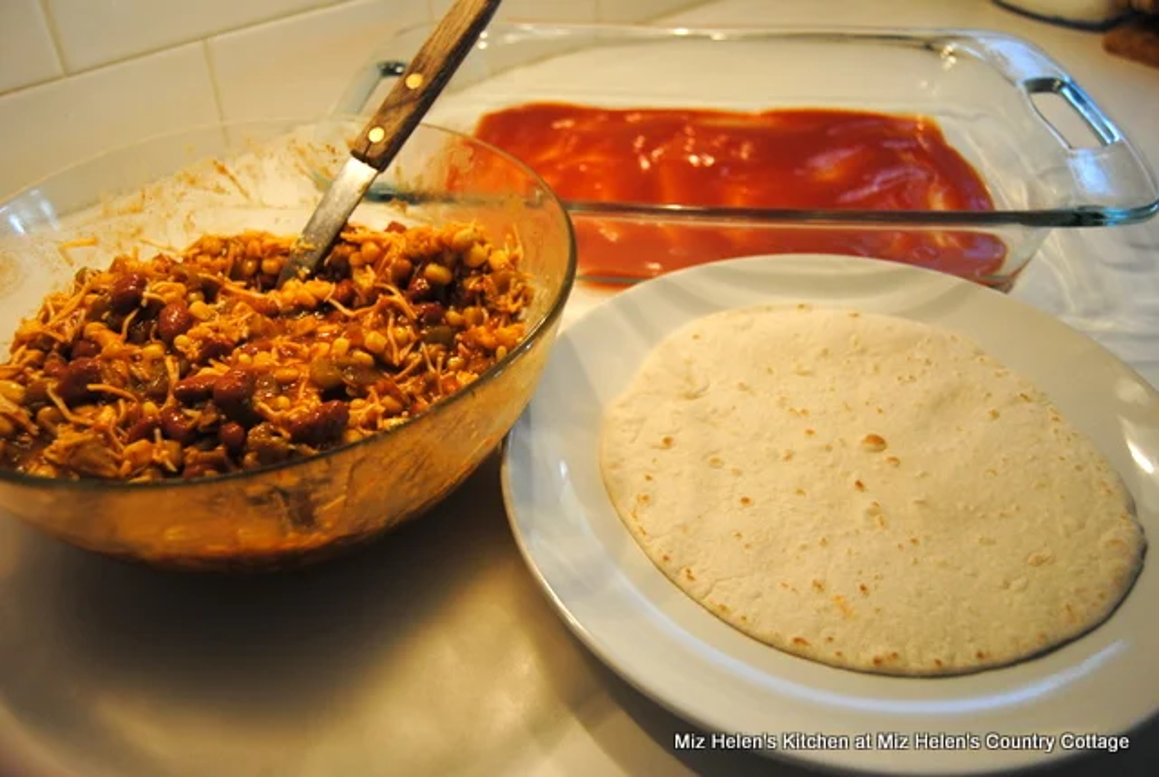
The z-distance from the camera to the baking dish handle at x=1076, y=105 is 533mm.
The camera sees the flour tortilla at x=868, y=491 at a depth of 399mm.
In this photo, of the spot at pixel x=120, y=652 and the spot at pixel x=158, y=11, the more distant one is the spot at pixel x=158, y=11.
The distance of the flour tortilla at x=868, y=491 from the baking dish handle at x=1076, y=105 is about 258mm.
